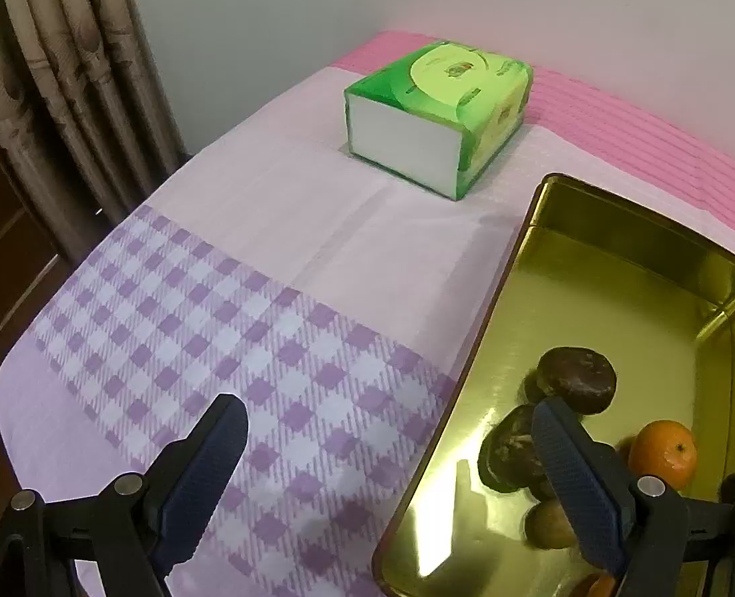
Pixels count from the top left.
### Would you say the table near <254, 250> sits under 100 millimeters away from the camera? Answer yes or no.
no

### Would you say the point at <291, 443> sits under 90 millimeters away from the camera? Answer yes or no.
no

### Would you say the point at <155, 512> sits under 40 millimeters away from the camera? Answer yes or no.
no

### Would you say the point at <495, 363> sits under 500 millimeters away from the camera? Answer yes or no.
yes

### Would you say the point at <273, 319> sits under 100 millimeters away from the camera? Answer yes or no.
no

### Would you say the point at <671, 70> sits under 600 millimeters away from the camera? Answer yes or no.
yes

